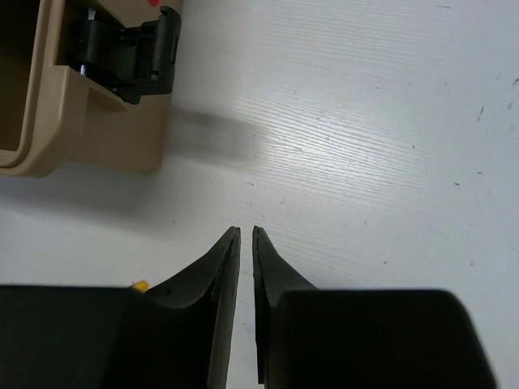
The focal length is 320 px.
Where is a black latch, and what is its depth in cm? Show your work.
Pixel: (130, 61)
Endpoints: (74, 47), (175, 57)
Size in pixels = √((175 − 74)² + (57 − 47)²) = 101 px
Physical size ≈ 6.9 cm
Depth = focal length × physical size ÷ size in pixels = 320 × 6.9 ÷ 101 = 21.9 cm
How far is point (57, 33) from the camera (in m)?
0.20
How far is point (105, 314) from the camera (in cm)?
3.9
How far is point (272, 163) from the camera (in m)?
0.33
